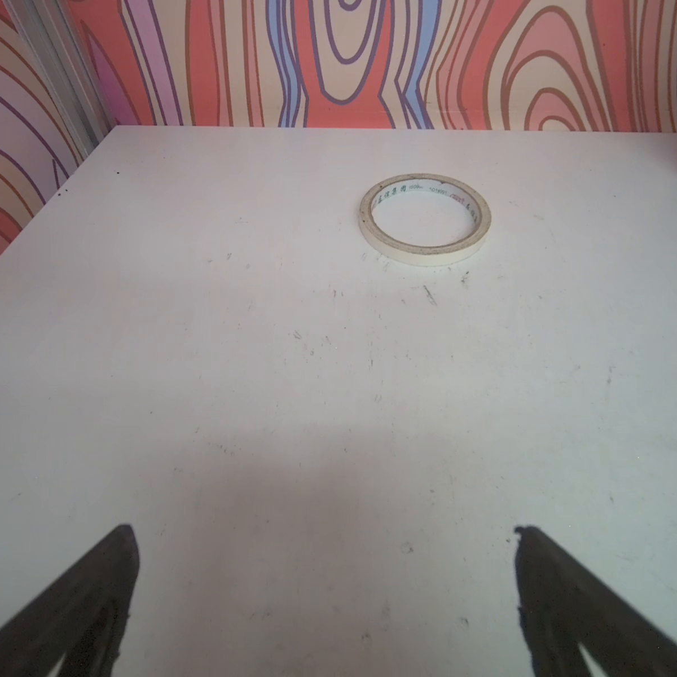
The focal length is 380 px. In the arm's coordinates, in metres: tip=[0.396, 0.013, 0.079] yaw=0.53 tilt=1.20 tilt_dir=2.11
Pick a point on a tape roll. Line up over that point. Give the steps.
Tape roll: pixel (425, 219)
Where the gripper would land: (324, 597)
Error right in the picture ≈ 0.076 m
Error up in the picture ≈ 0.216 m
Picture right, in the arm's axes = (cos(yaw), sin(yaw)) = (cos(0.53), sin(0.53)) = (0.863, 0.506)
Picture up, in the arm's axes = (-sin(yaw), cos(yaw)) = (-0.506, 0.863)
Move = error right × picture right + error up × picture up = 0.076 × (0.863, 0.506) + 0.216 × (-0.506, 0.863) = (-0.044, 0.225) m
New position = tip + move = (0.396, 0.013) + (-0.044, 0.225) = (0.352, 0.238) m
Length of the move = √((-0.044)² + 0.225²) = 0.229 m
Lined up before the move (within 0.02 m)? 0.229 ≥ 0.02, so no
